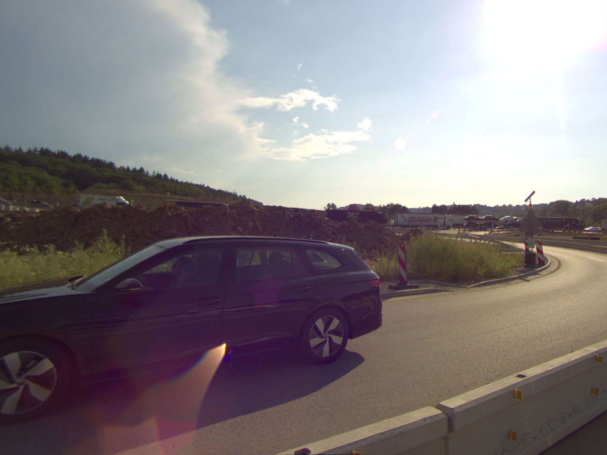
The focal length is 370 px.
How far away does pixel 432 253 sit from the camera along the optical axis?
12911mm

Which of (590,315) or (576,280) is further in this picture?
(576,280)

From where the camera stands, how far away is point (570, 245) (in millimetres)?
34909

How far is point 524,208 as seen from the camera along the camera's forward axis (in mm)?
18723

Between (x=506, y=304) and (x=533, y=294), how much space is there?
6.06 ft

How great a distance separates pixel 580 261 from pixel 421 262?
12.8 meters

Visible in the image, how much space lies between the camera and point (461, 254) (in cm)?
1262

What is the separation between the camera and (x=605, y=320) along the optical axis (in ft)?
20.5

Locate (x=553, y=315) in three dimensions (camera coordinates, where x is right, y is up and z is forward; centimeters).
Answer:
(472, -160, 675)

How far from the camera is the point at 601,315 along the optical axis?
6679 mm

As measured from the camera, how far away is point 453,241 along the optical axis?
1261 cm

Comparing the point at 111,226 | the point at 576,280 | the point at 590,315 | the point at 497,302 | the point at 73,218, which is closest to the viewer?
the point at 590,315

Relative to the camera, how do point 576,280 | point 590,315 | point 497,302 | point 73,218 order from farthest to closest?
1. point 73,218
2. point 576,280
3. point 497,302
4. point 590,315

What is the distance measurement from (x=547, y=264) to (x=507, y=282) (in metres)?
8.58

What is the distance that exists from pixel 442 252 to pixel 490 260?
5.92 feet

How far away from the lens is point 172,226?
56.5ft

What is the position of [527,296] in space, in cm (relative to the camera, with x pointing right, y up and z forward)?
(558, -166, 892)

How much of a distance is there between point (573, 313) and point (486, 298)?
1.92 metres

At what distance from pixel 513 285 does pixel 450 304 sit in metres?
4.17

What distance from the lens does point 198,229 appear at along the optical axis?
17582 millimetres

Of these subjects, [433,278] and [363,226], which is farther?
[363,226]

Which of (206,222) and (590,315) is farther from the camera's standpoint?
(206,222)

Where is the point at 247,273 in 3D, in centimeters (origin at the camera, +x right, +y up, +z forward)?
(-67, -53, 458)
